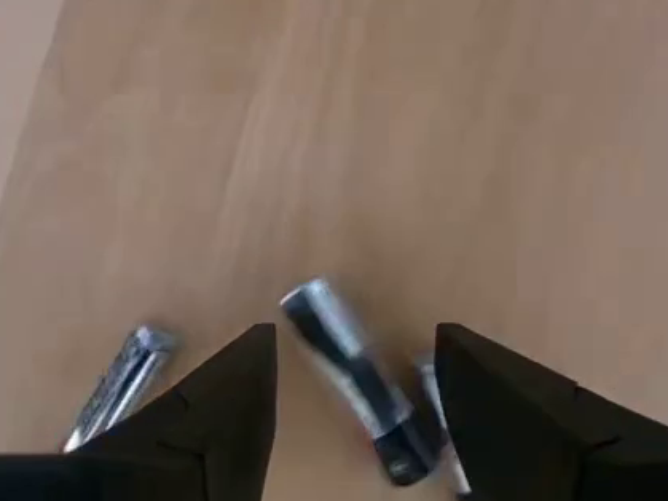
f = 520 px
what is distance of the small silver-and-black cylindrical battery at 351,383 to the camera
10.9 cm

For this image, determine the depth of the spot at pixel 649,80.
12.7 cm

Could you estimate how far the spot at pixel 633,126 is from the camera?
12.6 cm

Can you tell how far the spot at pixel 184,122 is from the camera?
11.5 cm

